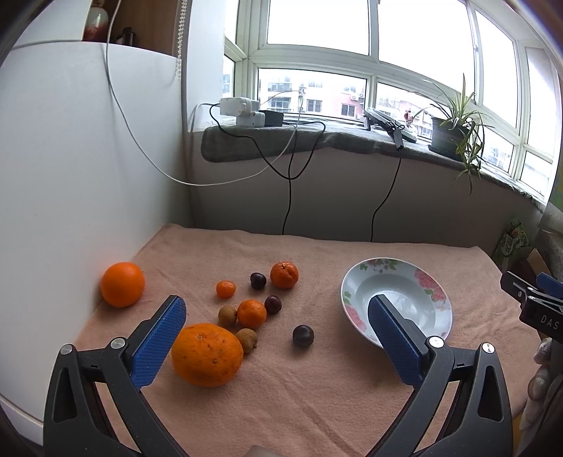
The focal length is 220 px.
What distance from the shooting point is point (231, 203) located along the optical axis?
1.825 ft

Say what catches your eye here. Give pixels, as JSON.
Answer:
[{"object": "white panel", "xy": [64, 193]}]

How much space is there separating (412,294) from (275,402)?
256mm

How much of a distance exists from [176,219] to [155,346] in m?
0.483

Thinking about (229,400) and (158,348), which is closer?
(158,348)

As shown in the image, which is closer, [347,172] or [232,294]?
[232,294]

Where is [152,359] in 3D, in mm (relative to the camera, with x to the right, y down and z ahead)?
(-51, 51, 67)

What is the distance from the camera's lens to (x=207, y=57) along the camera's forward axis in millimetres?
455

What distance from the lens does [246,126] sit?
48.9 cm

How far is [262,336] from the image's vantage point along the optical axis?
9.71 inches

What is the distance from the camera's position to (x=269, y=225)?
57.2 cm

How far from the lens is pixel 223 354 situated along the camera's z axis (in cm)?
17.5

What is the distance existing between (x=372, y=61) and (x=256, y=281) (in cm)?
129.1

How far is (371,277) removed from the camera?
0.310 meters

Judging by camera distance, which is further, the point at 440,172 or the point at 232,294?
the point at 440,172

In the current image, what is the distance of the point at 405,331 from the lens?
70 millimetres

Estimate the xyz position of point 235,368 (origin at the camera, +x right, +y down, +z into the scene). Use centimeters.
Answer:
(-4.1, 13.1, 17.9)

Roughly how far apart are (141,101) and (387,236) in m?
0.668
